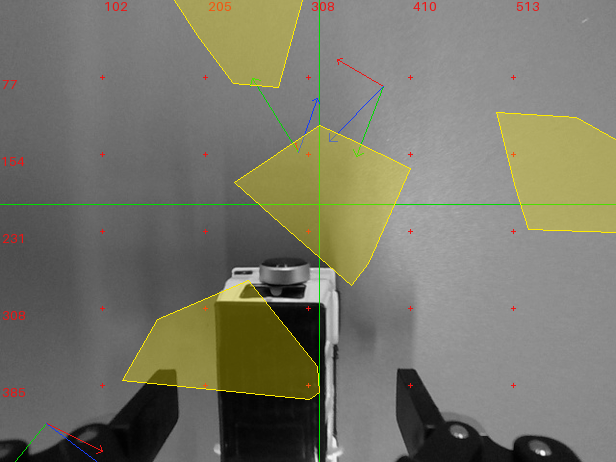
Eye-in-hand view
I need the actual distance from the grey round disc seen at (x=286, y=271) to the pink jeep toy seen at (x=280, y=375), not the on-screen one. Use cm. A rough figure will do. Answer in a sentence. The segment joining the grey round disc seen at (x=286, y=271) and the pink jeep toy seen at (x=280, y=375) has a length of 4 centimeters.
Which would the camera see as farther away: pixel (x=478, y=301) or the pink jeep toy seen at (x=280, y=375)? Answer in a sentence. Comparing pixel (x=478, y=301) with the pink jeep toy seen at (x=280, y=375), the object at greater depth is pixel (x=478, y=301).
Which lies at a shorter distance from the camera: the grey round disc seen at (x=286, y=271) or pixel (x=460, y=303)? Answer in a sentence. In the depth comparison of the grey round disc seen at (x=286, y=271) and pixel (x=460, y=303), the closer one is the grey round disc seen at (x=286, y=271).
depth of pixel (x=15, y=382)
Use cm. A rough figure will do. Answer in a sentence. The depth of pixel (x=15, y=382) is 20 centimeters.
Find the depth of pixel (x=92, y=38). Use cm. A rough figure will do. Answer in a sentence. The z-distance from the camera to pixel (x=92, y=38) is 18 centimeters.
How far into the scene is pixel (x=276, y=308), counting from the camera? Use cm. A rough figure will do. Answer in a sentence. The z-distance from the camera to pixel (x=276, y=308) is 14 centimeters.
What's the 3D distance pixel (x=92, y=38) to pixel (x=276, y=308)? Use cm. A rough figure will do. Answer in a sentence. The actual distance between pixel (x=92, y=38) and pixel (x=276, y=308) is close to 16 centimeters.
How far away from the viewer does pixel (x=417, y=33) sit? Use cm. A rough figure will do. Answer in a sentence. Measured from the camera, pixel (x=417, y=33) is 17 centimeters away.
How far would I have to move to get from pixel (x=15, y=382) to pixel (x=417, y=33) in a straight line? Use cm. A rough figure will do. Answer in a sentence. Pixel (x=417, y=33) lies at a distance from pixel (x=15, y=382) of about 28 centimeters.
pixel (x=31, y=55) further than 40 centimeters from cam no
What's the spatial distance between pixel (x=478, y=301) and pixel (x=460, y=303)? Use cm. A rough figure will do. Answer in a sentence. In the real scene, pixel (x=478, y=301) and pixel (x=460, y=303) are separated by 1 centimeter, point to point.
